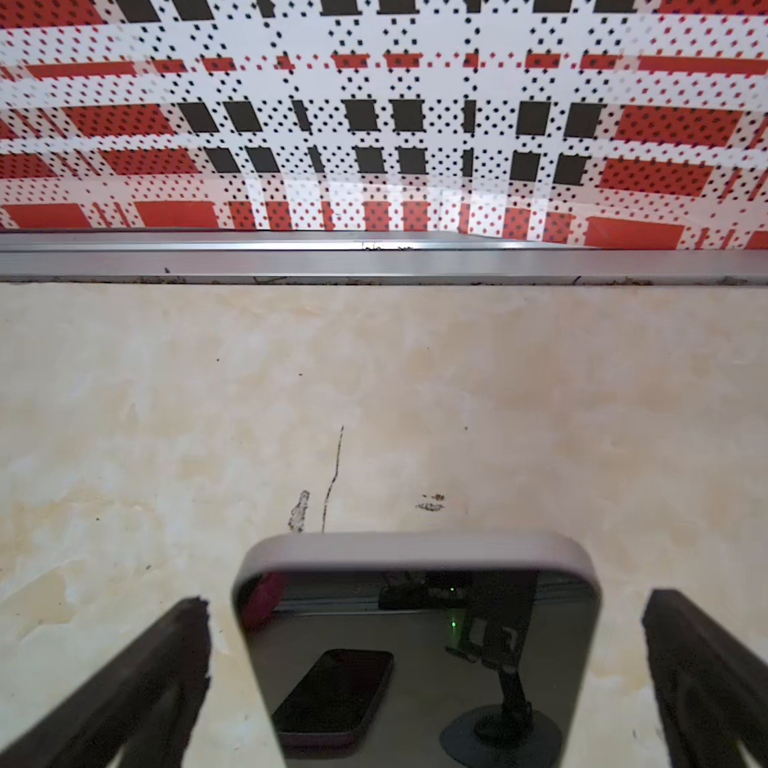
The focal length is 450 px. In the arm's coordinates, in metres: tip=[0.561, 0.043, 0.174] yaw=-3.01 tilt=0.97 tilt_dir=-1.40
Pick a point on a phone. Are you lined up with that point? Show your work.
Phone: at (322, 716)
Where the gripper would land if lowered vertically: (426, 636)
Gap right in the image ~ -0.025 m
Gap up in the image ~ -0.015 m
Image right, in the arm's axes = (cos(yaw), sin(yaw)) = (cos(-3.01), sin(-3.01)) = (-0.991, -0.131)
Image up, in the arm's axes = (-sin(yaw), cos(yaw)) = (0.131, -0.991)
Move = gap right * image right + gap up * image up = -0.025 * (-0.991, -0.131) + (-0.015) * (0.131, -0.991) = (0.023, 0.018) m
New position = tip + move = (0.561, 0.043) + (0.023, 0.018) = (0.584, 0.061) m
Distance to move = sqrt(0.023**2 + 0.018**2) = 0.029 m
Lined up (within 0.02 m)? 0.029 >= 0.02, so no
